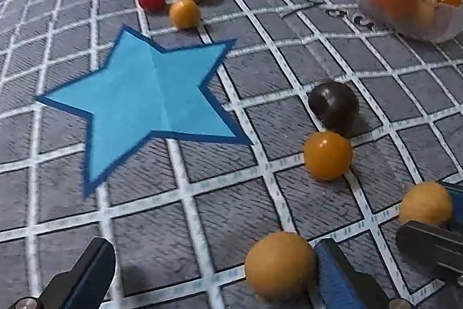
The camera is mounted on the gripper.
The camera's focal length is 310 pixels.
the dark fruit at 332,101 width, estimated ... 0.03 m.
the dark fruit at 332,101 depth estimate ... 0.15 m.
